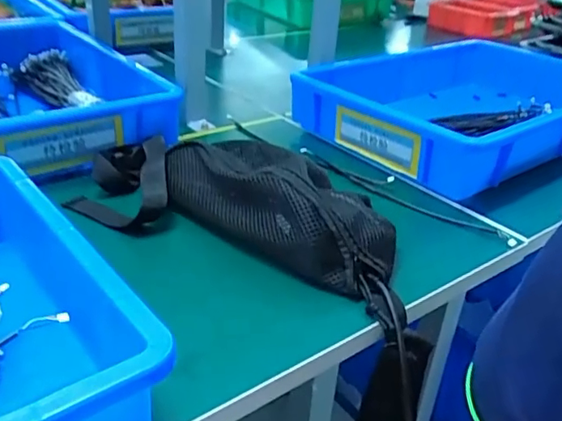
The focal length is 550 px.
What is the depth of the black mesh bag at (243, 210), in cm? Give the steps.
Edge pixels: (74, 198), (402, 331)
Physical span: about 32.3 cm
Apparent span = sqrt((402 - 74)^2 + (331 - 198)^2) = 354 px
Distance from the camera = focal length * physical span / apparent span = 550 * 32.3 / 354 = 50.2 cm
